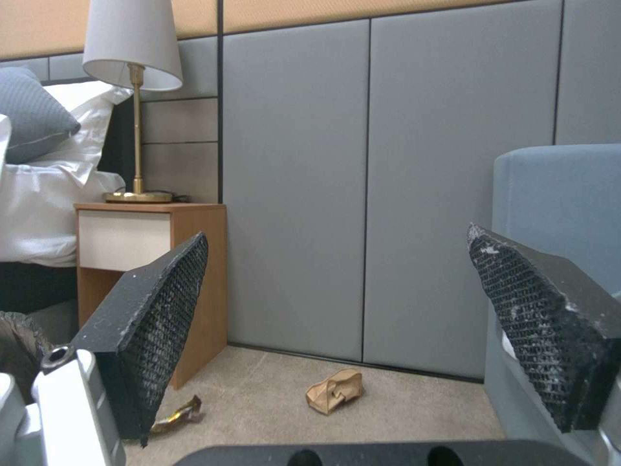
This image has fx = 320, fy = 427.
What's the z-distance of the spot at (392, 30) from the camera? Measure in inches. 31.9
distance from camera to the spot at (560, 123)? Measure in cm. 74.3
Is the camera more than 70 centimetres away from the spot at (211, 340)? Yes.
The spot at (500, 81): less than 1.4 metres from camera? Yes.
